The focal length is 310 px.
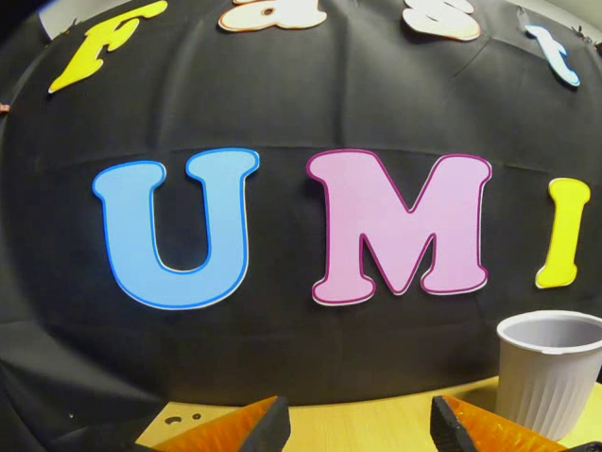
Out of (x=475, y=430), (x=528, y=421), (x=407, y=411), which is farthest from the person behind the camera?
(x=407, y=411)

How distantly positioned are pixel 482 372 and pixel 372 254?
1.406ft

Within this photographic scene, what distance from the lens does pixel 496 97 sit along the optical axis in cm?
52.1

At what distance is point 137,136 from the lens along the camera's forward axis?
51.7 cm

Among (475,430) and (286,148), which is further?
(286,148)

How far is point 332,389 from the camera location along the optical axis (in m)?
0.53

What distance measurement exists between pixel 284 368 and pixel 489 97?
0.78 metres

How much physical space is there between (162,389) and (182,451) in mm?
623

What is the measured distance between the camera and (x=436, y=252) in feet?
1.69

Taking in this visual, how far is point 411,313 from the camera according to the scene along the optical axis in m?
0.53

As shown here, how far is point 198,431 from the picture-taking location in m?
0.09

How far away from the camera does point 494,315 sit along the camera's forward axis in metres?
0.52

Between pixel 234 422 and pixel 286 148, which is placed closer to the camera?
pixel 234 422

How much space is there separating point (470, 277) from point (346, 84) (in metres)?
0.49

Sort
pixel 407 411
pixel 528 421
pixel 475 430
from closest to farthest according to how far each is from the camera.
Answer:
1. pixel 475 430
2. pixel 528 421
3. pixel 407 411

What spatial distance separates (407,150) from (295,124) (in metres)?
0.21

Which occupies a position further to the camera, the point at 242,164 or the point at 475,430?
the point at 242,164

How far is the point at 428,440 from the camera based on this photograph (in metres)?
0.37

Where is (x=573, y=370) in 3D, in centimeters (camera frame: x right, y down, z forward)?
(38.1, 22.3, 25.0)

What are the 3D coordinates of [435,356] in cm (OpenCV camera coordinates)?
(27.5, 30.6, 53.0)

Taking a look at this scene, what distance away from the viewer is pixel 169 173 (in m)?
0.52

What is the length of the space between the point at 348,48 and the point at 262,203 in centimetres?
39.6

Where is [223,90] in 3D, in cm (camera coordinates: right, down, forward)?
(-15.8, -29.6, 51.7)
